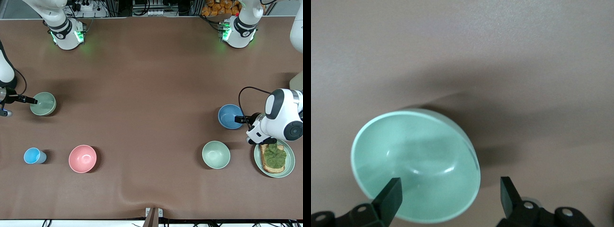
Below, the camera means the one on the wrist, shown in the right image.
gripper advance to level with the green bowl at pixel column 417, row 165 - 7.6 cm.
